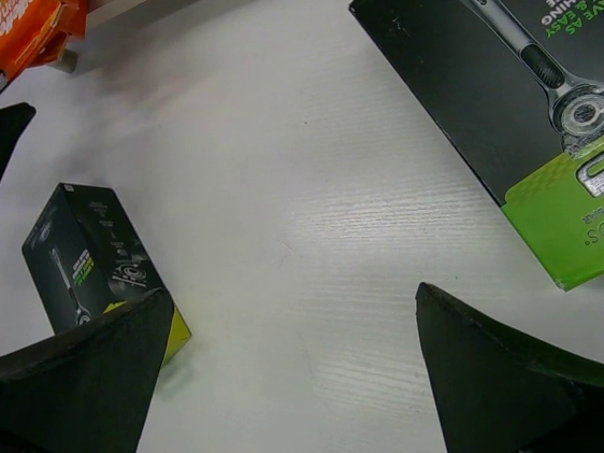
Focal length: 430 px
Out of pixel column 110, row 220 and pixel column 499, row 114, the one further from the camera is pixel column 110, row 220.
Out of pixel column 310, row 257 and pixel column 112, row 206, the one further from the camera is pixel column 112, row 206.
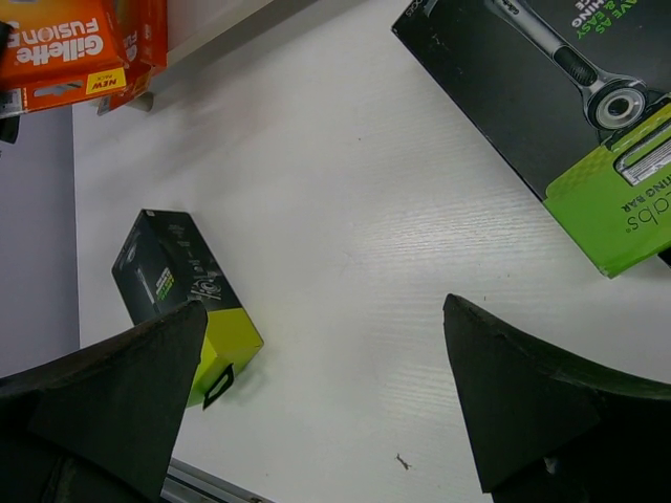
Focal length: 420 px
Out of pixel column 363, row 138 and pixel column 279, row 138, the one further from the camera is pixel column 279, row 138.
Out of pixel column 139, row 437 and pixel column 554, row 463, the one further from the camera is pixel column 139, row 437.
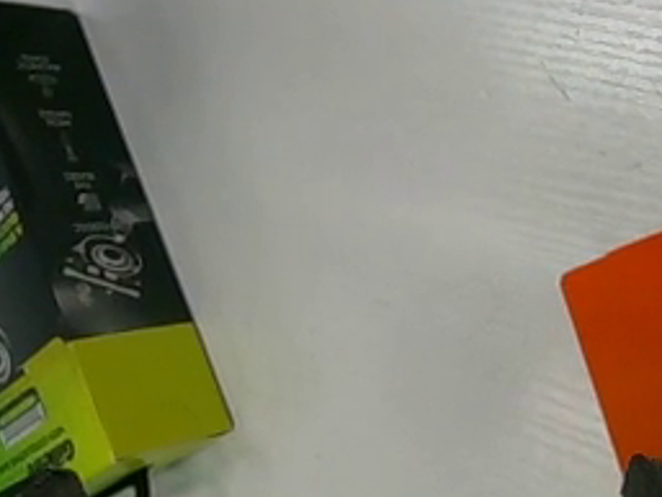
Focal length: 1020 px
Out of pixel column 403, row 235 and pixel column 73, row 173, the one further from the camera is pixel column 73, row 173.
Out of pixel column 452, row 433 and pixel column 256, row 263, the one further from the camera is pixel column 256, row 263.
